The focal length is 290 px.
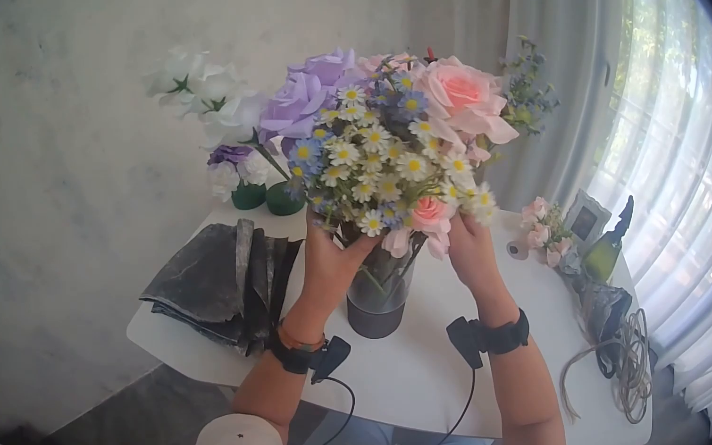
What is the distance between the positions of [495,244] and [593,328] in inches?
11.74

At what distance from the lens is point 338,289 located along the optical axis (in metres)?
0.31

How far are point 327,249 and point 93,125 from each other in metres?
0.81

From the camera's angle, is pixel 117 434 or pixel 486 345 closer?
pixel 486 345

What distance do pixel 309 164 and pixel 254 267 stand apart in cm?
35.7

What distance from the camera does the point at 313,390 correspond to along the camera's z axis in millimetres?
395

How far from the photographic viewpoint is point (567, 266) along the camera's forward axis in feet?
1.62

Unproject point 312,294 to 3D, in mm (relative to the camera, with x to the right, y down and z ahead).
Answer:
(-47, 79, 307)

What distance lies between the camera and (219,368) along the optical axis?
1.315 feet

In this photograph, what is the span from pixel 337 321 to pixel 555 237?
1.735 ft

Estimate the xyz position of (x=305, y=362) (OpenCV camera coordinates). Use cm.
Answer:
(-5.9, 16.9, 31.8)

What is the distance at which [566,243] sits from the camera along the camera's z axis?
0.51m

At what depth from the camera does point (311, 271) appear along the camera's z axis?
30.7 cm

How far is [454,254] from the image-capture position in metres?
0.28

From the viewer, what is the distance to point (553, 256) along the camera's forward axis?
0.52 meters

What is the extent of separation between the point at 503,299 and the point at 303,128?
260 millimetres

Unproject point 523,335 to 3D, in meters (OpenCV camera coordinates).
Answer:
(0.192, 0.122, 0.268)

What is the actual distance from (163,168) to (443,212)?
0.79 m

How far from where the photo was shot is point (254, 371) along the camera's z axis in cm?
32.3
